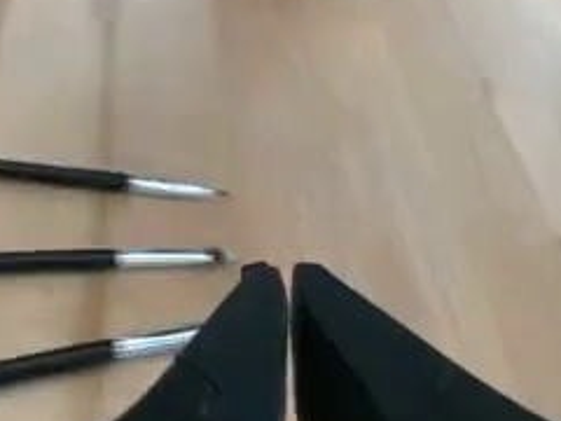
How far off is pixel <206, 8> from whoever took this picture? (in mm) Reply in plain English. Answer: About 357 mm from the camera.
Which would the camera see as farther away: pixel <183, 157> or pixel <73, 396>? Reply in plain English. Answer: Pixel <183, 157> is the more distant one.
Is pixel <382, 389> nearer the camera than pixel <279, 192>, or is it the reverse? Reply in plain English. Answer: That would be pixel <382, 389>.
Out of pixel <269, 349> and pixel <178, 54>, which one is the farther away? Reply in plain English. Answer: Pixel <178, 54> sits farther back.
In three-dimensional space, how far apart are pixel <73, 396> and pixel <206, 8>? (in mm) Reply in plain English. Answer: About 217 mm, straight-line.
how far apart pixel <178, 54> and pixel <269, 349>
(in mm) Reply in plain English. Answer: The distance is about 263 mm.
